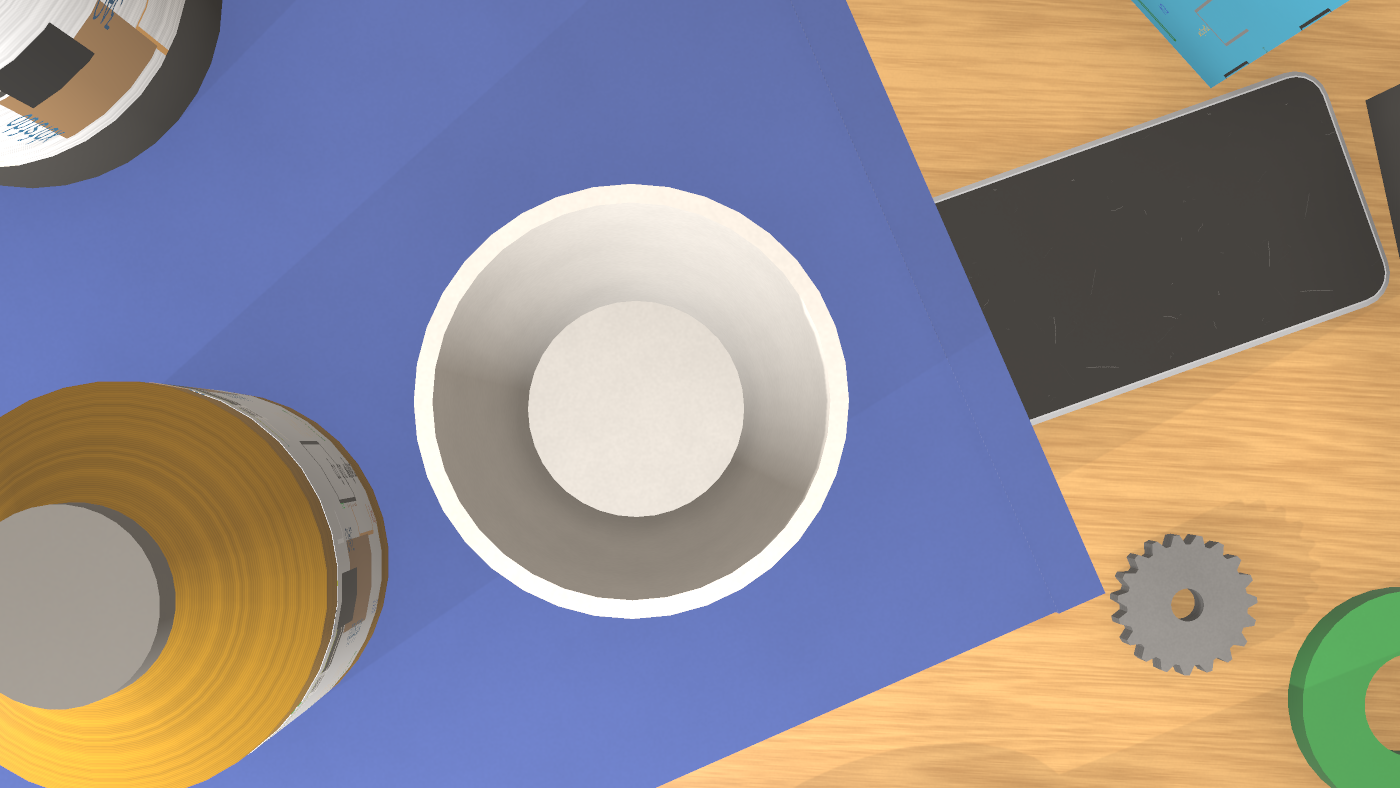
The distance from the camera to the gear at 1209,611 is 82.3 centimeters.
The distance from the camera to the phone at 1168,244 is 83.0 centimeters.
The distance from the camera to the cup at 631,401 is 53.7 centimeters.
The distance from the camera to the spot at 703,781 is 83.3 centimeters.
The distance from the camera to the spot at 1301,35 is 84.0 centimeters.
